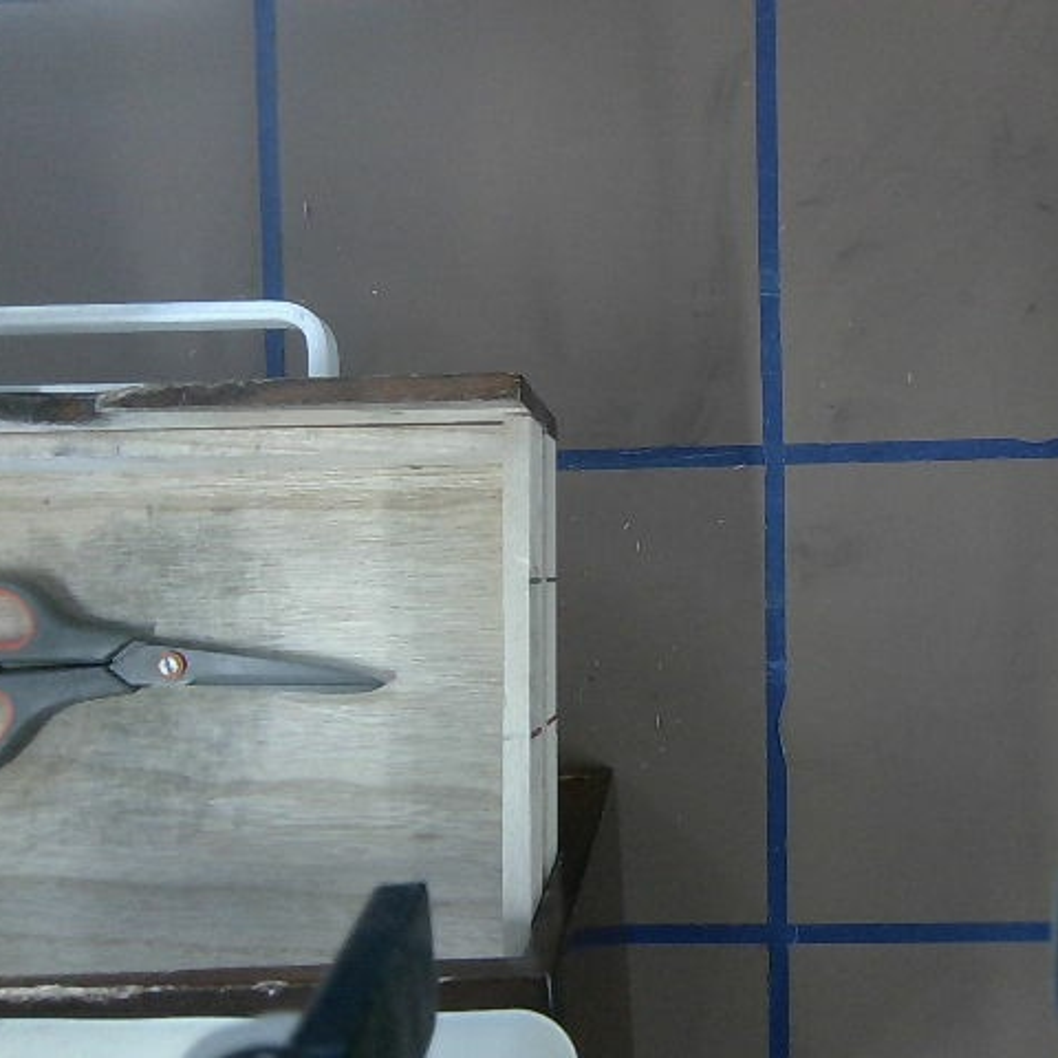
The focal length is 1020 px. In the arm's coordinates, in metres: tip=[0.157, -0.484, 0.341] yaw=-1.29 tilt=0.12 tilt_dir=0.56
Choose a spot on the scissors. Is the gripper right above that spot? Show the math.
Scissors: at (29, 660)
Going straight down, the gripper lands at: (713, 654)
Error right in the image ~ -0.261 m
Error up in the image ~ 0.016 m
Image right, in the arm's axes = (cos(yaw), sin(yaw)) = (cos(-1.29), sin(-1.29)) = (0.277, -0.961)
Image up, in the arm's axes = (-sin(yaw), cos(yaw)) = (0.961, 0.277)
Move = error right * image right + error up * image up = -0.261 * (0.277, -0.961) + 0.016 * (0.961, 0.277) = (-0.057, 0.255) m
New position = tip + move = (0.157, -0.484) + (-0.057, 0.255) = (0.100, -0.229) m
Length of the move = sqrt((-0.057)**2 + 0.255**2) = 0.261 m
Lined up (within 0.02 m)? 0.261 >= 0.02, so no
